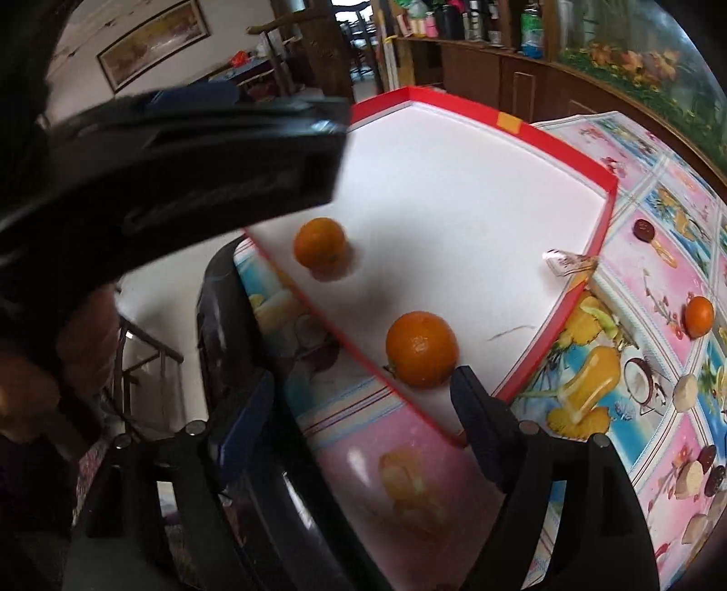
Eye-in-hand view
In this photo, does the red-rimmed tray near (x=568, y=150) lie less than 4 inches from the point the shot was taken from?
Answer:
No
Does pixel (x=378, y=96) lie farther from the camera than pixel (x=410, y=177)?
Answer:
Yes
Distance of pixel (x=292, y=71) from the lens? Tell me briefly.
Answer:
Depth: 107.6 inches.
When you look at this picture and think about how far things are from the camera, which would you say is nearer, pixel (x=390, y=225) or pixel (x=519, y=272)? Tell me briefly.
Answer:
Pretty sure it's pixel (x=519, y=272).
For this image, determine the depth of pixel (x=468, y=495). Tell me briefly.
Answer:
Estimated at 4.0 inches.
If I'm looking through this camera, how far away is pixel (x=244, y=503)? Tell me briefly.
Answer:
Somewhere near 4.3 inches.
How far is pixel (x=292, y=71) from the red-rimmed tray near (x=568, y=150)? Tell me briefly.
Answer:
158.5 inches or so.
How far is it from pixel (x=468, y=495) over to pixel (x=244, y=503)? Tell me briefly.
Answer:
roughly 4.5 inches
